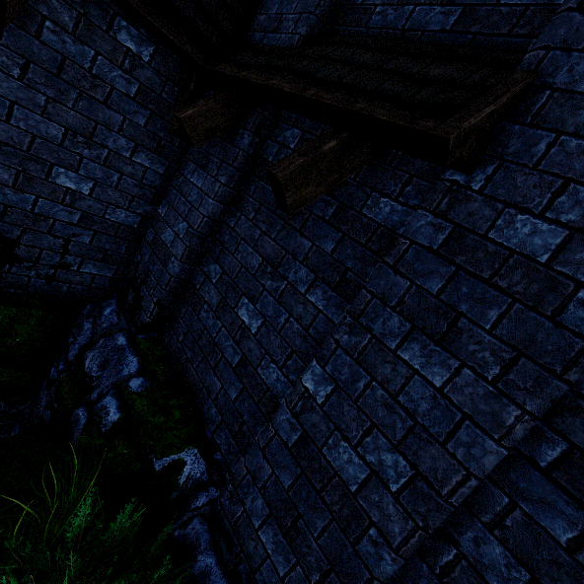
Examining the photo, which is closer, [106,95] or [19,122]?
[19,122]

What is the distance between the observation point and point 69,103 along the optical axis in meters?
2.96

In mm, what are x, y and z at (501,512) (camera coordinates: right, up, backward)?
(986, -1034, -1488)

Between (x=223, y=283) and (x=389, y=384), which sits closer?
(x=389, y=384)

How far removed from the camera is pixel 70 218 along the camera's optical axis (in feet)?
11.5

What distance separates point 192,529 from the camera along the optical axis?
87.6 inches

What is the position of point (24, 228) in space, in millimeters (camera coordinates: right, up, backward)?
(-2770, 663, -3318)

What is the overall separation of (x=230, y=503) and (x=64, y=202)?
334 cm

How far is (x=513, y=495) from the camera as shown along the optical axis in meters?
1.47

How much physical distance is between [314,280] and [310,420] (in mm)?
989

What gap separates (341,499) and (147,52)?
409cm

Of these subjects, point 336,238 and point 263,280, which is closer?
point 336,238

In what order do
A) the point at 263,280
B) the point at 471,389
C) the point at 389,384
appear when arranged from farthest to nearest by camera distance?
1. the point at 263,280
2. the point at 389,384
3. the point at 471,389

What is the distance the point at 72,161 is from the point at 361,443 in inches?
146

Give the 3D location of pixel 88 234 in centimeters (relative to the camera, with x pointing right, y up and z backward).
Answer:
(-236, 67, -370)

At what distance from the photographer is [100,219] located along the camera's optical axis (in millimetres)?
3683

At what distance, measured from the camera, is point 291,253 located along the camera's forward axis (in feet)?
8.56

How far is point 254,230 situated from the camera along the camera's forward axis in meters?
2.96

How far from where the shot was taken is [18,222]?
326cm

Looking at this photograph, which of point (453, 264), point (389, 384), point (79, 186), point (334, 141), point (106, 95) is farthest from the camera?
point (79, 186)

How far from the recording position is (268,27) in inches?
120

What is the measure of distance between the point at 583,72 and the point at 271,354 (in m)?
2.42

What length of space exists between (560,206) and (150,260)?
366 cm
